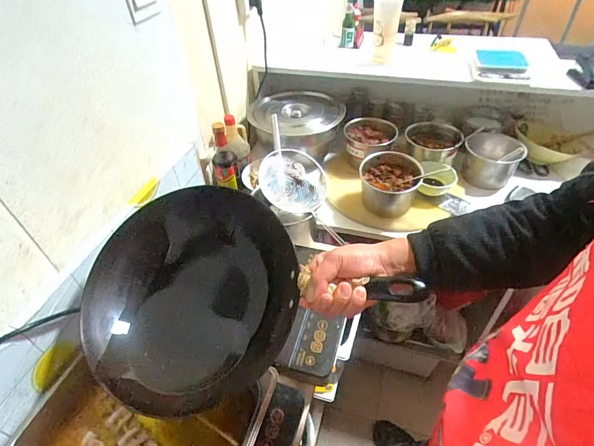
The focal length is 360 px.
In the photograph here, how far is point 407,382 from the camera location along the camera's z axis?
1.307 metres

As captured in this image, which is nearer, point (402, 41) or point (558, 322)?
point (558, 322)

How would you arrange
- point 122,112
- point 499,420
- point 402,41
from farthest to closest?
point 402,41
point 122,112
point 499,420

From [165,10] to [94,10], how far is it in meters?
0.146

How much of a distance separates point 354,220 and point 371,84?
433 mm

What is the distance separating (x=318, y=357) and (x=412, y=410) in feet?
2.655

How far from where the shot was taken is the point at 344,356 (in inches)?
32.71

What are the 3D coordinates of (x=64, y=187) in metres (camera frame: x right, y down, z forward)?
(-0.373, -0.057, 0.576)

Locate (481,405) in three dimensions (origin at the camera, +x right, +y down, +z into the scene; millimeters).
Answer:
(161, 158, 312)

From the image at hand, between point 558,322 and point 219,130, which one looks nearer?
point 558,322

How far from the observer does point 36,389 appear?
0.522 m

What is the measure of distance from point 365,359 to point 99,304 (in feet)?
3.497

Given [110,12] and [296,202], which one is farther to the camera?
[296,202]

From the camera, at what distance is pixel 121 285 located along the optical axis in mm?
537

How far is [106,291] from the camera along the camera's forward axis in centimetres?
52.7

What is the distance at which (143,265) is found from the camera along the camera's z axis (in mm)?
553

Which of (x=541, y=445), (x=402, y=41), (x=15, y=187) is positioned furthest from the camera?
(x=402, y=41)

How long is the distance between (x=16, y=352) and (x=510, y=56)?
1.200 meters

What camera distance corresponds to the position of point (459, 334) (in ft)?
3.660

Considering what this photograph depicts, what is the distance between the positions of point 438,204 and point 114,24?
0.813 meters

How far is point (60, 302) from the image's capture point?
532mm

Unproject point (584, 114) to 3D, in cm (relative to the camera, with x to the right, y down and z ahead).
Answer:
(84.1, -31.6, 105.1)

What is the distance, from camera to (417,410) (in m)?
1.220
